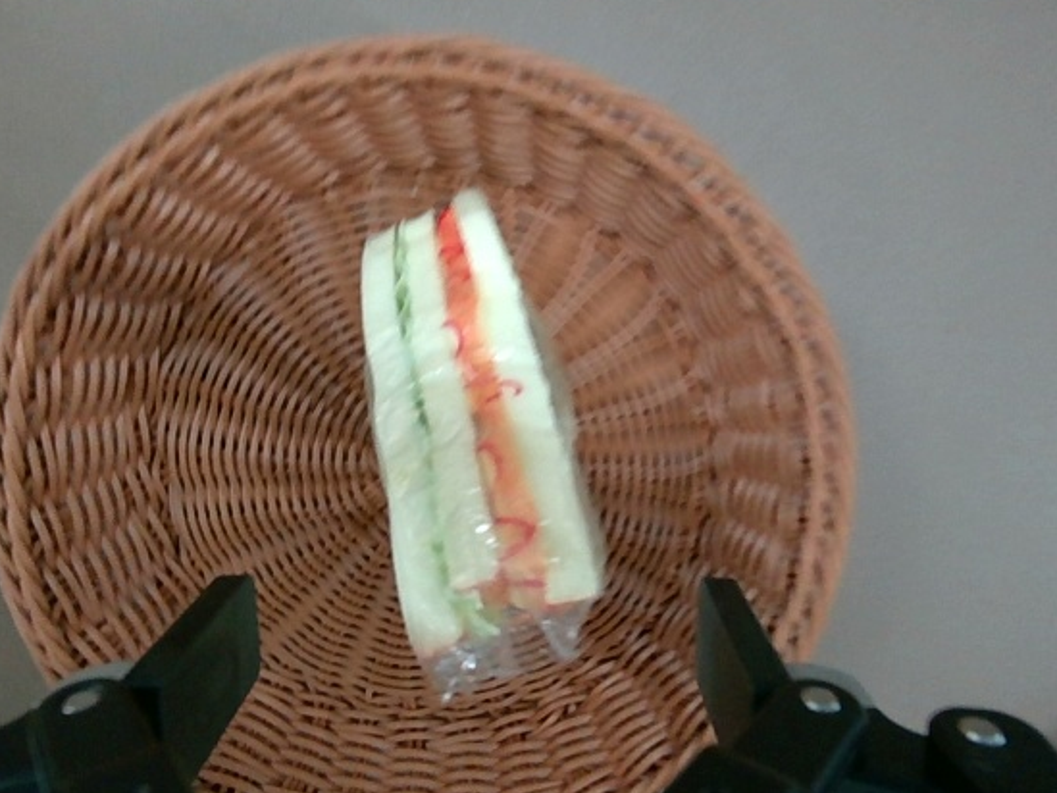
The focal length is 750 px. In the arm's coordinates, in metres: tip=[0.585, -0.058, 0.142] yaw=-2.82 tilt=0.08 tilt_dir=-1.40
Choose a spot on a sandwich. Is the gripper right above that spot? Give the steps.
Sandwich: pixel (470, 439)
Where the gripper would land: (486, 566)
Offset right in the picture ≈ -0.005 m
Offset up in the picture ≈ 0.026 m
Picture right, in the arm's axes = (cos(yaw), sin(yaw)) = (cos(-2.82), sin(-2.82)) = (-0.949, -0.316)
Picture up, in the arm's axes = (-sin(yaw), cos(yaw)) = (0.316, -0.949)
Move = offset right * picture right + offset up * picture up = -0.005 * (-0.949, -0.316) + 0.026 * (0.316, -0.949) = (0.013, -0.023) m
Goal = tip + move = (0.585, -0.058) + (0.013, -0.023) = (0.598, -0.081) m
Length of the move = sqrt(0.013^2 + (-0.023)^2) = 0.026 m
Lined up (within 0.02 m)? 0.026 >= 0.02, so no
